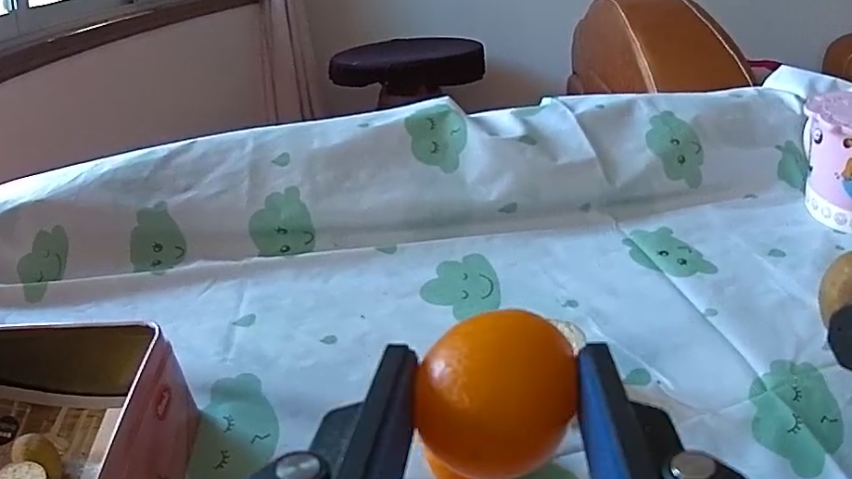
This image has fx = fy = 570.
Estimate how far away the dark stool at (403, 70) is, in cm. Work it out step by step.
Actual size ≈ 54.4 cm
Opposite edges: (338, 84), (484, 54)
Size in pixels = √((484 − 338)² + (84 − 54)²) = 149 px
Distance = focal length × actual size / size in pixels = 570 × 54.4 / 149 = 208.1 cm
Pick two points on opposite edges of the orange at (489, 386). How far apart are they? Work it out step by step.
Actual size ≈ 3.5 cm
Opposite edges: (458, 323), (532, 471)
Size in pixels = √((532 − 458)² + (471 − 323)²) = 165 px
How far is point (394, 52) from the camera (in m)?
2.08
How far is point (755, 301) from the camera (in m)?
0.28
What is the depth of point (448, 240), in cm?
35.9
